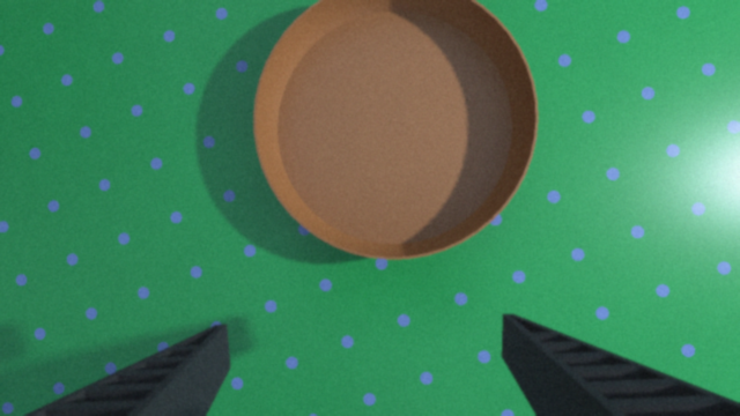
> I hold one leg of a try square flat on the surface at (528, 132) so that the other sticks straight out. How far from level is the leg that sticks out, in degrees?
8
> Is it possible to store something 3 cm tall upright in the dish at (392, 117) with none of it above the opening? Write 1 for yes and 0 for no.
0
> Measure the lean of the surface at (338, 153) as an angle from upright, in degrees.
90
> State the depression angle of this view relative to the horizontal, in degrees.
86
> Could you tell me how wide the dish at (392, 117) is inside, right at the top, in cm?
12
